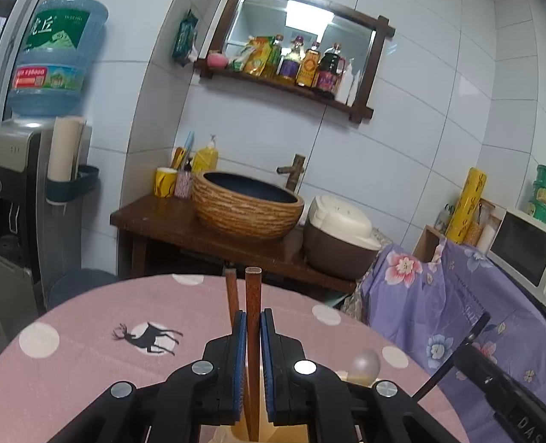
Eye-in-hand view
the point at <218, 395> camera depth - 6.4 centimeters
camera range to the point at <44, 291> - 58.6 centimeters
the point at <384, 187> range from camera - 115.3 centimeters
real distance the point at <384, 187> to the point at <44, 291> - 143.0 centimeters
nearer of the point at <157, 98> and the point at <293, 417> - the point at <293, 417>
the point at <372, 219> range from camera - 120.0 centimeters
